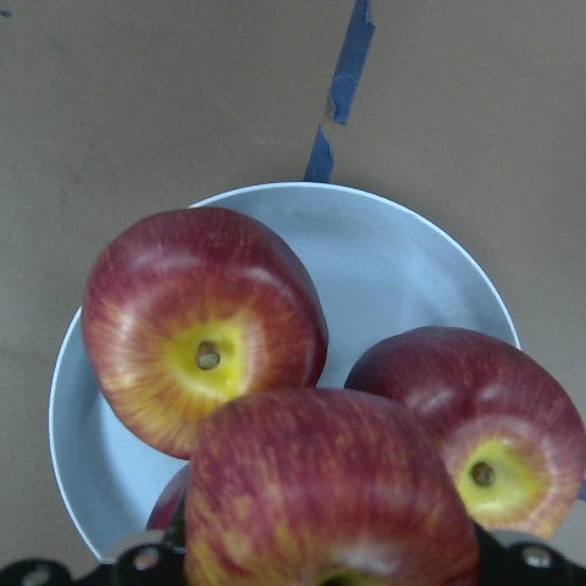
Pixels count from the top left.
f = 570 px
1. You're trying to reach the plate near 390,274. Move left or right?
right
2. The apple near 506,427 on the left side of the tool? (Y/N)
N
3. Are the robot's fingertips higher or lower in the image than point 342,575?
higher
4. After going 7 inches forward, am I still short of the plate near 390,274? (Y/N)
N
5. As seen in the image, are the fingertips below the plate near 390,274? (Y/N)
Y
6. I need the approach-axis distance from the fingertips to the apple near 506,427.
0.8 centimeters
